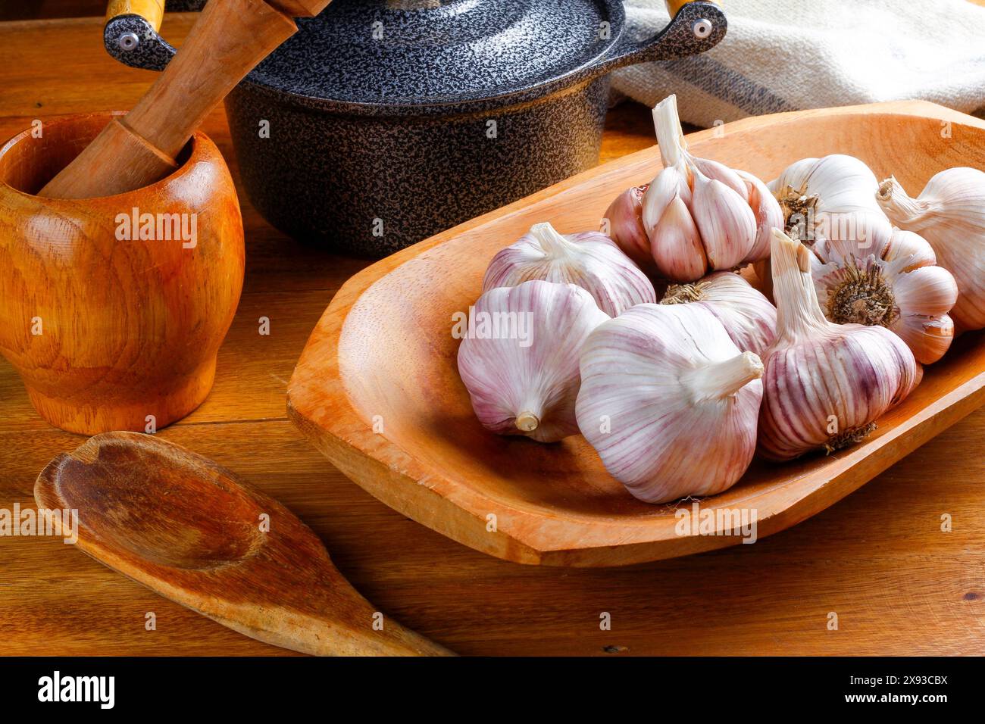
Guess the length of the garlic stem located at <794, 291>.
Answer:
3.6cm
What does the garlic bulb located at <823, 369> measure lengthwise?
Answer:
7.4cm
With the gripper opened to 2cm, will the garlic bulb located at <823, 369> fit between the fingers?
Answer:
No
